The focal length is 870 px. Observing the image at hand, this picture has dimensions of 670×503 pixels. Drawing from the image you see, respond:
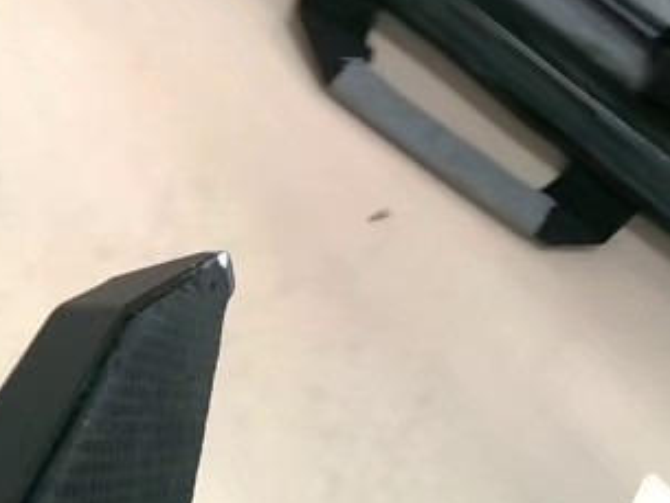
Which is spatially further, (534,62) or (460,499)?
(534,62)

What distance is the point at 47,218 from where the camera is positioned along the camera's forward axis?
0.24m

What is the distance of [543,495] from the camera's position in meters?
0.25

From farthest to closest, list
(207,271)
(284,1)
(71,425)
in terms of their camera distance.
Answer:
(284,1) → (207,271) → (71,425)

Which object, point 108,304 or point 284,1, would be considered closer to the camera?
point 108,304

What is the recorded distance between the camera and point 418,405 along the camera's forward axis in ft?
0.83

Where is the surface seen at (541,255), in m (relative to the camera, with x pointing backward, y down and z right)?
(-0.308, 0.002, 0.074)

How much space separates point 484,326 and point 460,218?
43mm

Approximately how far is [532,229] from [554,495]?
98 millimetres

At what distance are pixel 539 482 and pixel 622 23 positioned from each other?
0.20m

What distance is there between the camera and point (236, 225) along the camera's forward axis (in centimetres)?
26.3

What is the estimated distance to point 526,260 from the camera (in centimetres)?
30.3

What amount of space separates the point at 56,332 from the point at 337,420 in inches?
6.72

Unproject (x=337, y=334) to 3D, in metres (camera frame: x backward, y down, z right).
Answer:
(-0.256, 0.024, 0.001)

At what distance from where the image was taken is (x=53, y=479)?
0.211 feet

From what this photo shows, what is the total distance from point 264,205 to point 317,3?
0.341 ft

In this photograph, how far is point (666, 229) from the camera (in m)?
0.34

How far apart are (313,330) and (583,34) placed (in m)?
0.17

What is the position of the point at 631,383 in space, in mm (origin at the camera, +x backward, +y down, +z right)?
(-287, 45, 100)

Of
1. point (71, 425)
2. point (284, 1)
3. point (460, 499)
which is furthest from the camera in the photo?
point (284, 1)

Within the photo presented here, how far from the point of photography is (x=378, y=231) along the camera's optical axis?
285mm

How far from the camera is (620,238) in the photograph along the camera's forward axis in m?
0.33
